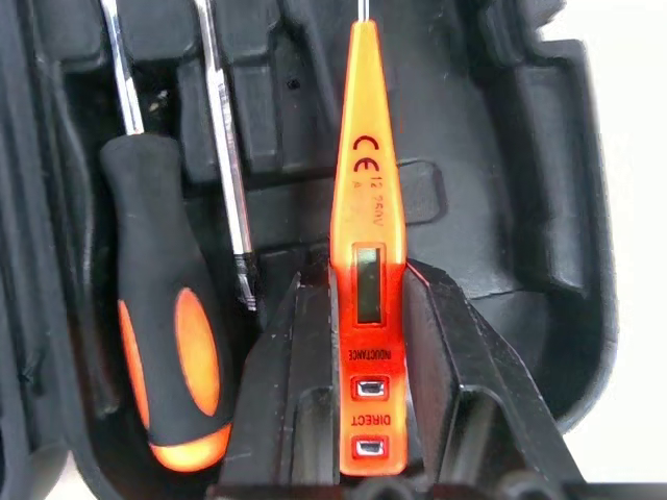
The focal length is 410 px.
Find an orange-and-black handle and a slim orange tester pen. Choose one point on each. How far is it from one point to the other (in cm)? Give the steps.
Orange-and-black handle: at (166, 344), depth ≈ 9.6 cm
Slim orange tester pen: at (363, 239), depth ≈ 9.0 cm
Offset in the image plane ≈ 5.2 cm
Depth offset = 9.6 - 9.0 = 0.6 cm
Straight-line distance = √(offset in the image plane² + depth offset²) = √(5.2² + 0.6²) = 5.2 cm
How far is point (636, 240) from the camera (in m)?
0.137
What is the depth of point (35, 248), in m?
0.092
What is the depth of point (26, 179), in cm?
9.2
